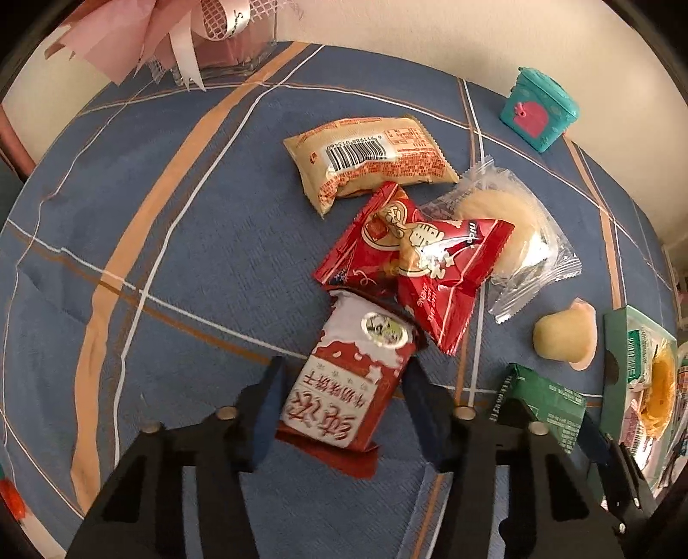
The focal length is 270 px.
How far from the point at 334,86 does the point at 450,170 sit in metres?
0.150

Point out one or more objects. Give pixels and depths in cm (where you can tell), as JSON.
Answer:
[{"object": "red-and-white milk biscuit packet", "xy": [344, 383], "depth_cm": 10.2}, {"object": "barcode", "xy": [368, 155], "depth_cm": 12.6}, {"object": "clear-wrapped bun", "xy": [528, 241]}, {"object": "red snack bag", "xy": [413, 261], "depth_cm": 10.2}]

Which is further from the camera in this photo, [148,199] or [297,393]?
[148,199]

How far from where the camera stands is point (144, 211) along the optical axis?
14.0cm

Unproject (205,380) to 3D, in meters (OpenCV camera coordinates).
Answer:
(-0.069, 0.043, 0.116)

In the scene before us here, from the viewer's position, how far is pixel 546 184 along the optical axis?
0.188m

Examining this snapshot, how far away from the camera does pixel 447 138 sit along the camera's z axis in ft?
0.597

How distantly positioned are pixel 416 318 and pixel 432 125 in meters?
0.183

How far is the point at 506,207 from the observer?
0.387 ft

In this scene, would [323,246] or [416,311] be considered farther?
[323,246]

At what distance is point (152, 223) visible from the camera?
0.453 feet

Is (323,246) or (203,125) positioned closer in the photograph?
(323,246)

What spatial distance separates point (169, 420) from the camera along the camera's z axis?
106 millimetres

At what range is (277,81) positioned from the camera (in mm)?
195

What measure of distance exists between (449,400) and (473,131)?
0.777 ft

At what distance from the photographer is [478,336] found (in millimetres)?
138

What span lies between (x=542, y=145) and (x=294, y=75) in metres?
0.286

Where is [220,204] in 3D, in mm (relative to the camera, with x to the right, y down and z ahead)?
(-76, -57, 146)
